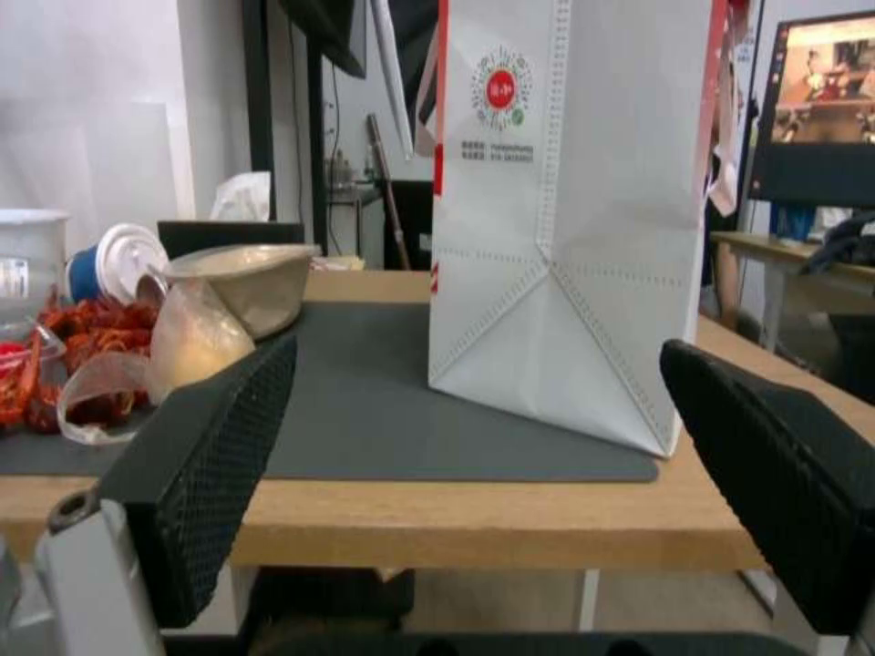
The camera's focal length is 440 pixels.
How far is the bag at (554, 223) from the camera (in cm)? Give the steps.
Real span ≈ 18.8 cm
Edge pixels: (433, 219), (703, 229)
Apparent span = √((703 - 433)² + (229 - 219)²) = 270 px
Distance = focal length · real span / apparent span = 440 · 18.8 / 270 = 30.6 cm
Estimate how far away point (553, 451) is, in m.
0.302
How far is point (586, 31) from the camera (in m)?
0.286
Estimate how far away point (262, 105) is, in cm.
93.7
